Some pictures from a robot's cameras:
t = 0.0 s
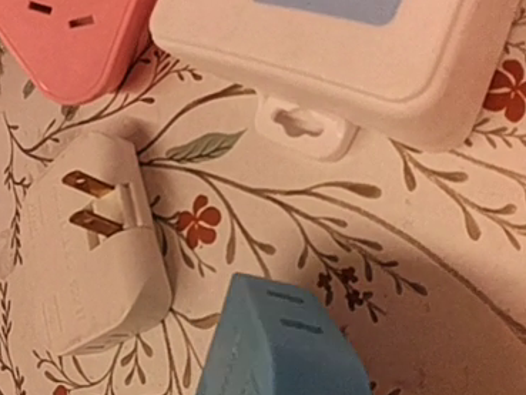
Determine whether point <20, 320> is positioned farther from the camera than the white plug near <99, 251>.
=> Yep
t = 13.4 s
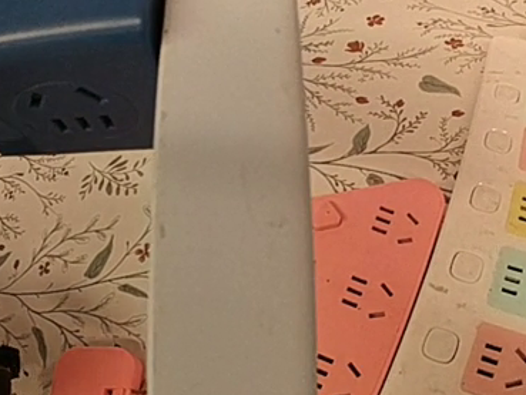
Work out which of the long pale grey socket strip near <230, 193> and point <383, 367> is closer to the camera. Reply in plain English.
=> Pretty sure it's the long pale grey socket strip near <230, 193>.
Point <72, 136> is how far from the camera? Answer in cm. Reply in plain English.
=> Its depth is about 11 cm.
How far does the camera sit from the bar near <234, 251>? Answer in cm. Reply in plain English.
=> The depth is 8 cm.
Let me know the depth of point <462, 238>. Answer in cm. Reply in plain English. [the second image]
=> It's about 23 cm away.
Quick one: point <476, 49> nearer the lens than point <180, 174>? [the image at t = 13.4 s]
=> Nope
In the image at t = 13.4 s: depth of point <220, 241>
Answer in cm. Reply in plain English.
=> That's 8 cm.
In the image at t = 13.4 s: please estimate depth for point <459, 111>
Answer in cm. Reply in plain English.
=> It's 31 cm away.
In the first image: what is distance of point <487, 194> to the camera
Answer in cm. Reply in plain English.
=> 9 cm, roughly.
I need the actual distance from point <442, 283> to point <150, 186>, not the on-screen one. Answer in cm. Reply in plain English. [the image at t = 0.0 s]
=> It comes to 9 cm.
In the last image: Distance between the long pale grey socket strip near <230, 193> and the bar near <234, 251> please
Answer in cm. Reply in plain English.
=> Best guess: 1 cm.
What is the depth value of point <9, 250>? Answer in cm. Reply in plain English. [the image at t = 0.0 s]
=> Around 20 cm.
